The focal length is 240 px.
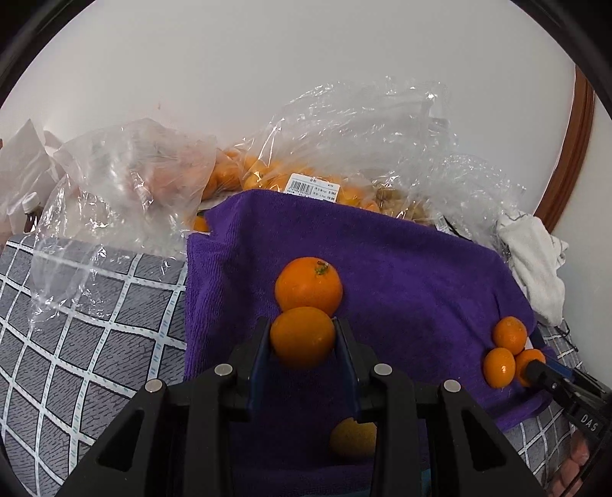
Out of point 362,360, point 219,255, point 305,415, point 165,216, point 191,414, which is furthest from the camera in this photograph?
point 165,216

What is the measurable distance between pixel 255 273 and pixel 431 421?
0.459 feet

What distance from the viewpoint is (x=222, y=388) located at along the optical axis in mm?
71

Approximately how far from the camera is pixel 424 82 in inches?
9.48

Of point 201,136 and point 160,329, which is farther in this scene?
point 201,136

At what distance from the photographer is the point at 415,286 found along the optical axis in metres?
0.205

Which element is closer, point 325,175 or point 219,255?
point 219,255

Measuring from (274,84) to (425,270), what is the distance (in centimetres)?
30.2

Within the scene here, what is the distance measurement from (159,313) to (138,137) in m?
0.182

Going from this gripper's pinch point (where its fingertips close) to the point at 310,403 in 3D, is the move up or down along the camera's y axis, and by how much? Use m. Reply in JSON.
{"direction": "down", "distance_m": 0.040}

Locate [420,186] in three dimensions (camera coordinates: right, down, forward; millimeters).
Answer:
(162, -109, 283)

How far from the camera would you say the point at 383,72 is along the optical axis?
0.772 ft

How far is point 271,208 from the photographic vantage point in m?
0.196

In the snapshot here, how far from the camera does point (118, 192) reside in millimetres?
153

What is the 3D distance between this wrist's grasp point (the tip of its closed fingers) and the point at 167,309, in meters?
0.088

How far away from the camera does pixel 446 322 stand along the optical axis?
179 millimetres

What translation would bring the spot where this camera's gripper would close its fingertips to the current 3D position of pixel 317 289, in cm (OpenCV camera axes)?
(0.9, -2.1, 0.5)

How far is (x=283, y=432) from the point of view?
9.7 cm

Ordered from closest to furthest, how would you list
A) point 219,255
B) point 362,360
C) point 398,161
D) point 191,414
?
1. point 191,414
2. point 362,360
3. point 219,255
4. point 398,161

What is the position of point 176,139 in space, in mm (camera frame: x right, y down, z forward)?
(-143, -143, 211)

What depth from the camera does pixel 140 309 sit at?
12.7 cm

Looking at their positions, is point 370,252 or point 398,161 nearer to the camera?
point 370,252

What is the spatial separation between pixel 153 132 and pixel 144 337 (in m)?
0.208

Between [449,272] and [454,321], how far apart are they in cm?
7.4

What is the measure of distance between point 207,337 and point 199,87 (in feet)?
1.087

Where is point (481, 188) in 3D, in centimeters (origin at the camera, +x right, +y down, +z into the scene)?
(29.9, -12.9, 29.4)

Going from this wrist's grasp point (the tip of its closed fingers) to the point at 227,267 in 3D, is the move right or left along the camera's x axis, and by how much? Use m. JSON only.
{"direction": "left", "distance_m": 0.044}
